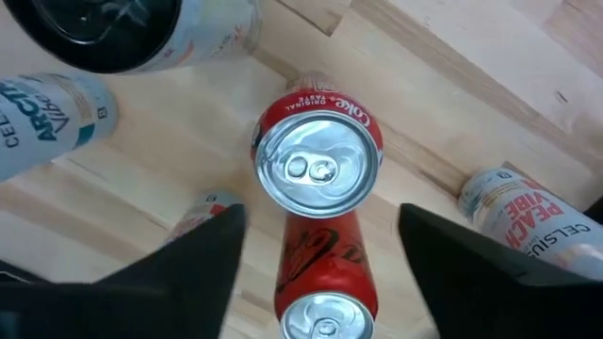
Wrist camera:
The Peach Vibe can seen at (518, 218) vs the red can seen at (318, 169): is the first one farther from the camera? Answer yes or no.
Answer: Yes.
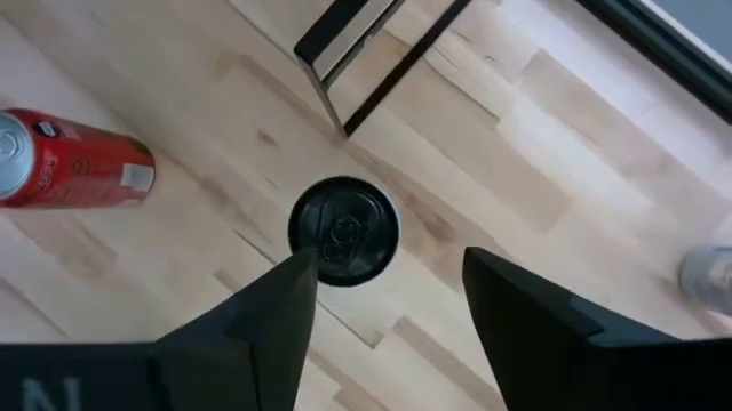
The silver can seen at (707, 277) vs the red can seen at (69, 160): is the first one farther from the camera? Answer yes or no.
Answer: Yes.
